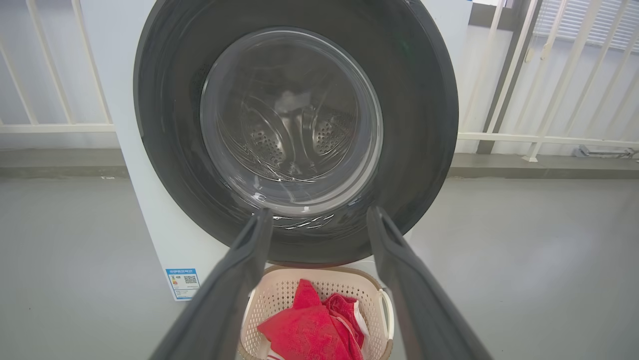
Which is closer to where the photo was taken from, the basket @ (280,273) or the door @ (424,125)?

the door

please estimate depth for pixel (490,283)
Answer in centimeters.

around 69.5 centimeters

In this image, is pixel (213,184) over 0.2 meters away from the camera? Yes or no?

yes

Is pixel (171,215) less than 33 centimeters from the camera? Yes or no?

no

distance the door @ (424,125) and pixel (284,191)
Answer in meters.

around 0.286 meters

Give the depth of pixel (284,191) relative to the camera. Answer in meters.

around 0.491 meters

